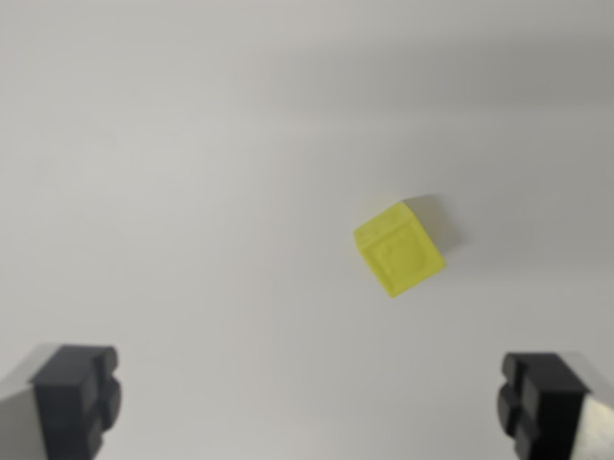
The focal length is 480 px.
What's the camera's distance to the yellow cube near (399, 247) in centimetres?

The yellow cube near (399, 247) sits about 40.2 cm away.

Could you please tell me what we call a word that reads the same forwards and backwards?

A palindrome

What's the depth to the spot at (599, 168) in centimetres?

I'd estimate 42.8 cm.

Can you tell how far the spot at (403, 342) is from the camera in centimetres?

Approximately 47.5 cm.

Say the depth of the plain white bench near (192, 192). Measure in centimetres.

Approximately 44.0 cm.

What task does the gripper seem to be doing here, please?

Possibly approaching an object to grasp it

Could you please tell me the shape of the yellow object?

Roughly a cube

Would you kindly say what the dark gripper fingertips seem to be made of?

They look like they are made of black rubber or plastic.

